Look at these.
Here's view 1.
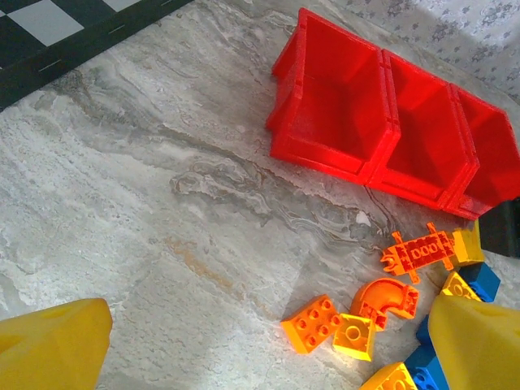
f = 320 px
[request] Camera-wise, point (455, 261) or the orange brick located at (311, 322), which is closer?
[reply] orange brick located at (311, 322)
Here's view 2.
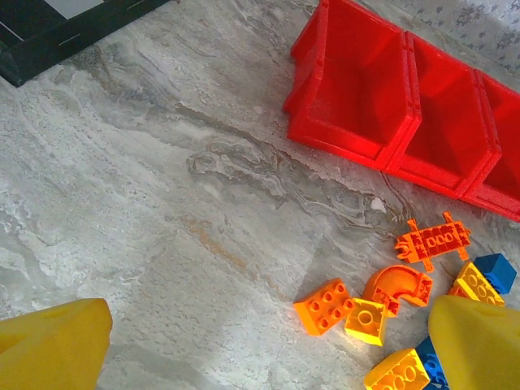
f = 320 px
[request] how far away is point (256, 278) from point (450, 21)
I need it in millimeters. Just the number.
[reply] 646
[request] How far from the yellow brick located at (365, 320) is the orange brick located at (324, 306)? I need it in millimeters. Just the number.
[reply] 49
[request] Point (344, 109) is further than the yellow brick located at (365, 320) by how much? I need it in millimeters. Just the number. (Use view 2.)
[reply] 109
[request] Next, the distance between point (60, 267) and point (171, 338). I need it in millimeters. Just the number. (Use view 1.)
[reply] 101
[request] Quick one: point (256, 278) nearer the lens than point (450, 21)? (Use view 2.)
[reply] Yes
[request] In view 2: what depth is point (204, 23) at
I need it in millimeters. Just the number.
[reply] 373
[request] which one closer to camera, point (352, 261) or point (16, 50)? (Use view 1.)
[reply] point (16, 50)
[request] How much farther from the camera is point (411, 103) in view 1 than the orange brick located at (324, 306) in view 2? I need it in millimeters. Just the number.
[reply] 191
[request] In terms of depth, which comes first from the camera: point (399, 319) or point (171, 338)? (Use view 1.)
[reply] point (171, 338)
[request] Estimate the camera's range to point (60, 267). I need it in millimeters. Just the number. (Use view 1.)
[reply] 239
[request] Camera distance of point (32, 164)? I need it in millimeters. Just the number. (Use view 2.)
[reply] 249
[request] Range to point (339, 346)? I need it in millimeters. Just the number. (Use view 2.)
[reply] 296
